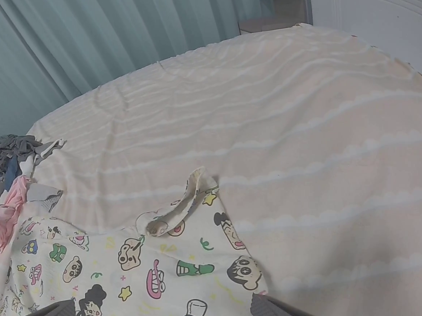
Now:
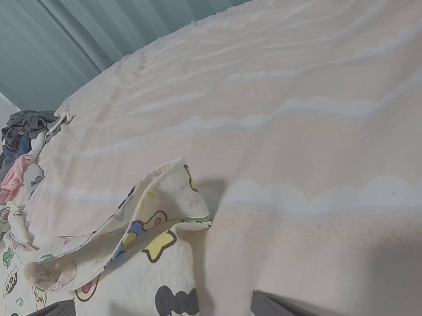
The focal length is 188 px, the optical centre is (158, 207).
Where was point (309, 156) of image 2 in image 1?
[246, 165]
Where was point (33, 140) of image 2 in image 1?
[22, 163]
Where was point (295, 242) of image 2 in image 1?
[245, 193]
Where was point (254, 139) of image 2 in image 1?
[224, 161]
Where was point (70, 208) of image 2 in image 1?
[115, 205]
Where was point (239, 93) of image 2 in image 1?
[212, 137]
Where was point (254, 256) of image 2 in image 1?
[233, 200]
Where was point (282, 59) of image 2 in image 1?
[233, 115]
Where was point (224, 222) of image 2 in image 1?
[220, 192]
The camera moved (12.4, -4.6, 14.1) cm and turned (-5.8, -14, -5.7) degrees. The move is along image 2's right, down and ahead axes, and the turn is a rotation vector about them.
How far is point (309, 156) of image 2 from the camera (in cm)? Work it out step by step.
In image 1: (246, 165)
Lens distortion: too large to triangulate
Depth ~ 9.1 cm
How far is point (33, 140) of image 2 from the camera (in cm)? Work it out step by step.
In image 1: (22, 163)
Lens distortion: too large to triangulate
Depth ~ 64.9 cm
